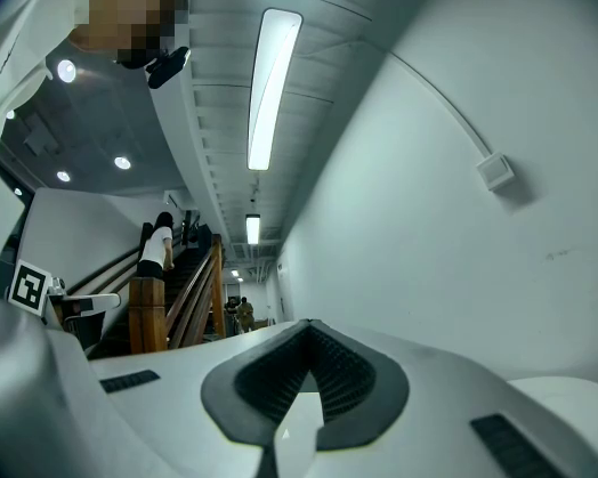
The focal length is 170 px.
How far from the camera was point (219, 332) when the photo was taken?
252.8 cm

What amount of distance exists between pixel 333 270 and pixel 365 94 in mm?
1330

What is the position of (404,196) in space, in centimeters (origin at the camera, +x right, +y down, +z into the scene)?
(47.7, -19.3, 68.7)

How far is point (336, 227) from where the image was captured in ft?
4.450

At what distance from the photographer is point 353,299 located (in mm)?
1142

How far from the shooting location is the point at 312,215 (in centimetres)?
187.9

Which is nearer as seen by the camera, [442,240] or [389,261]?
[442,240]

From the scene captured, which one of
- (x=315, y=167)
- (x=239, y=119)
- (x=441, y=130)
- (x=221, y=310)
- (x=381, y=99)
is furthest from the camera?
(x=221, y=310)

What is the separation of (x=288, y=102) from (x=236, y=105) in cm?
43.7

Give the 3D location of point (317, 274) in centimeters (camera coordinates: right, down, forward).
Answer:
(19.7, 37.4, 178.5)

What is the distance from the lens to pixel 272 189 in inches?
96.82

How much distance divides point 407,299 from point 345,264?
589mm

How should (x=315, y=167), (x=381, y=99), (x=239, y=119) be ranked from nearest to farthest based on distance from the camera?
(x=381, y=99)
(x=239, y=119)
(x=315, y=167)

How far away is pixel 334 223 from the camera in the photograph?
1.365 meters

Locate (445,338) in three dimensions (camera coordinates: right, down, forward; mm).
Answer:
(558, 388, 476)

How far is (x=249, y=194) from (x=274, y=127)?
1511mm

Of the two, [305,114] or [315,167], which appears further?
[315,167]

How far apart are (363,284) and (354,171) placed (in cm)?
74.3

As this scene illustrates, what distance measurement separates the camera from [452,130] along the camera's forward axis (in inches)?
16.48

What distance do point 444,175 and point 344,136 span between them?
87.4 centimetres

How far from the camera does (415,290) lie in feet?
2.090

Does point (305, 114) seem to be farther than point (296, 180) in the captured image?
No

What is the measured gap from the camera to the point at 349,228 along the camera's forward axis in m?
1.155
